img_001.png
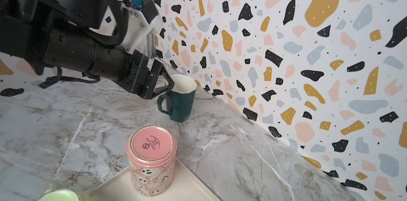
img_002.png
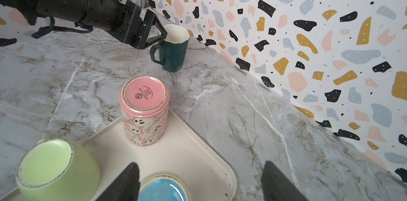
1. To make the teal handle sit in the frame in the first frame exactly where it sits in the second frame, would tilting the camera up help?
No
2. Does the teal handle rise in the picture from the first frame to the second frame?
Yes
